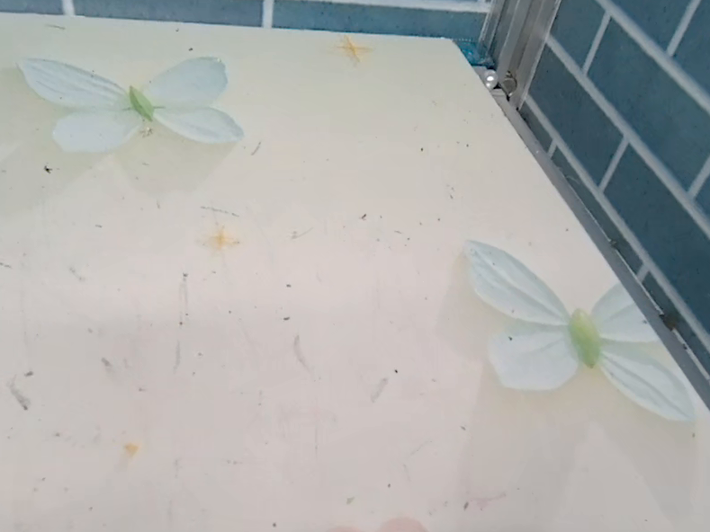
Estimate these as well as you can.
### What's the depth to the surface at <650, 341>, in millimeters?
Its depth is about 271 mm.

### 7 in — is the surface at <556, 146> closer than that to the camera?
no

